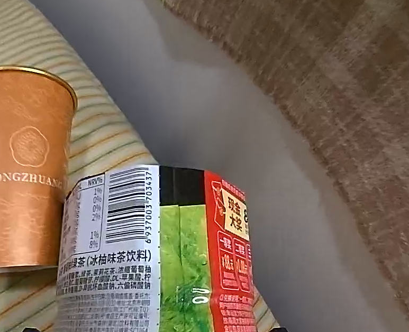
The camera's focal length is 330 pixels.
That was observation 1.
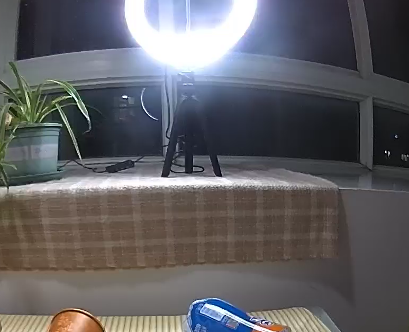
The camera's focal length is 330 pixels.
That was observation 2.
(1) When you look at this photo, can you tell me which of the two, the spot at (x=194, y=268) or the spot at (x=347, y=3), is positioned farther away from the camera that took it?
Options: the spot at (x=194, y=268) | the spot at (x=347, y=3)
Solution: the spot at (x=347, y=3)
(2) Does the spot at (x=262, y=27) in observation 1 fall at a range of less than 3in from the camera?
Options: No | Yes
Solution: No
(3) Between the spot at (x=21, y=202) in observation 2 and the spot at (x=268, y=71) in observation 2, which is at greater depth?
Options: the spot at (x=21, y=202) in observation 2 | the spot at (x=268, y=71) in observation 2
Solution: the spot at (x=268, y=71) in observation 2
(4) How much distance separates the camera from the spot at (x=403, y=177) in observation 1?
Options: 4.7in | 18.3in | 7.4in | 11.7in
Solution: 4.7in
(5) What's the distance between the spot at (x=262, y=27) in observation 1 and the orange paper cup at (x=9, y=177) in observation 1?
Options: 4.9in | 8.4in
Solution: 4.9in
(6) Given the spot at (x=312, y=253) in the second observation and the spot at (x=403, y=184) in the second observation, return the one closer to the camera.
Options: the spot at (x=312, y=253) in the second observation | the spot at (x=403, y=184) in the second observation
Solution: the spot at (x=312, y=253) in the second observation
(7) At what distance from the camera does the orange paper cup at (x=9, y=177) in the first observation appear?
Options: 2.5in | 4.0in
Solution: 4.0in
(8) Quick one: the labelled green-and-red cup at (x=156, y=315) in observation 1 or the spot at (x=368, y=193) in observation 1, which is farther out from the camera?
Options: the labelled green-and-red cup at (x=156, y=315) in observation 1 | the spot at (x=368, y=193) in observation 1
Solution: the spot at (x=368, y=193) in observation 1
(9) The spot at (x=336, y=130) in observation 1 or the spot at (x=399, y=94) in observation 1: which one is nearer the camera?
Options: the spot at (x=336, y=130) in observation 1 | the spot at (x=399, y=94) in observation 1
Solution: the spot at (x=399, y=94) in observation 1
